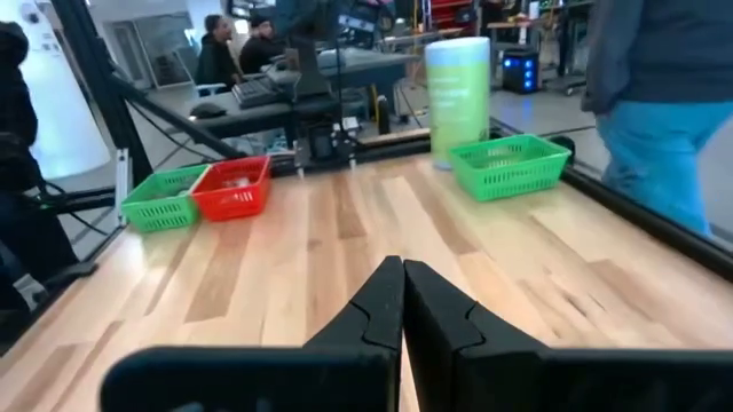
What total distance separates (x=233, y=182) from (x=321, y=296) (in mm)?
378

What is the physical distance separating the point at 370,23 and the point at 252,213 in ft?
1.118

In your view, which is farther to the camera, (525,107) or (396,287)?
(525,107)

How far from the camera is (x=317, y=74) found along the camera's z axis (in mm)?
691

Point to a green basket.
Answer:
(510,165)

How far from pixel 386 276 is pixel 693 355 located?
60mm

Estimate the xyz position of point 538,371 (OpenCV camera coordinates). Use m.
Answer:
(0.017, 0.016, 0.037)

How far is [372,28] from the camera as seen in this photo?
1.538 ft

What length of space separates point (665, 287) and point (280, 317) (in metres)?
0.378

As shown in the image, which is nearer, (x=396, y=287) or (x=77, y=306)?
(x=396, y=287)

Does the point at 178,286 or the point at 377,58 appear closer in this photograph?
the point at 178,286

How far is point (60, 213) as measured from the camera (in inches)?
28.70

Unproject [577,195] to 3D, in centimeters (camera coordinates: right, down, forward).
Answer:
(30.3, -1.8, 53.1)

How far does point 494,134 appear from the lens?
778mm

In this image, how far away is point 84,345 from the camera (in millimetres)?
382

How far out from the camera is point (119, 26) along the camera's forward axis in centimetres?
390.9

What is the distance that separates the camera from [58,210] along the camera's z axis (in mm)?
725

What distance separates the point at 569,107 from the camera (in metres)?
3.913
